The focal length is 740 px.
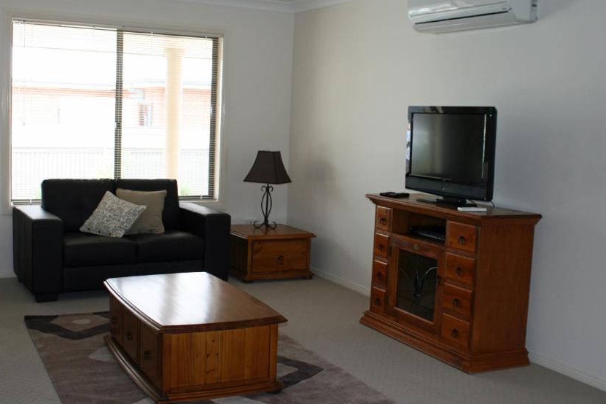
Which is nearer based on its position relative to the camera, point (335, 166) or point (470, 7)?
point (470, 7)

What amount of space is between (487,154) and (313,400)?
1755 mm

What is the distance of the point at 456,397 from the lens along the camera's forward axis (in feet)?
12.8

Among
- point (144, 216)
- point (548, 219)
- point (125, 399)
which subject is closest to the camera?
point (125, 399)

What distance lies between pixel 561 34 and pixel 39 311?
12.8ft

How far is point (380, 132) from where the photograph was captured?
5904 millimetres

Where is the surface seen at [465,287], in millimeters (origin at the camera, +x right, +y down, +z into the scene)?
(948, 499, 4305)

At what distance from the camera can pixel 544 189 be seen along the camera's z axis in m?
4.41

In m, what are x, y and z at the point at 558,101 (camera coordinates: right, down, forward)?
(1.50, -0.59, 4.30)

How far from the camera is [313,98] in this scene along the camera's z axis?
6909mm

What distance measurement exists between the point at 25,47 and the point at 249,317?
147 inches

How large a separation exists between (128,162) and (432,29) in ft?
10.2

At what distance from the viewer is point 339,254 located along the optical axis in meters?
6.51

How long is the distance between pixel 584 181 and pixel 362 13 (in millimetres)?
2693

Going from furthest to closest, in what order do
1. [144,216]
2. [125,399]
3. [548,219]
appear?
1. [144,216]
2. [548,219]
3. [125,399]

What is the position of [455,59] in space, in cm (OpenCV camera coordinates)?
(106, -99, 511)

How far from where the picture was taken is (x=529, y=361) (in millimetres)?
4486

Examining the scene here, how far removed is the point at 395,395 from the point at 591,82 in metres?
2.03

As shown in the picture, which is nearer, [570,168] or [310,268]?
[570,168]

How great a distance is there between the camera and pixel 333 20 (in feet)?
21.4

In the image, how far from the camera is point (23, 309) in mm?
5282

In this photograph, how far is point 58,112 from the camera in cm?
644
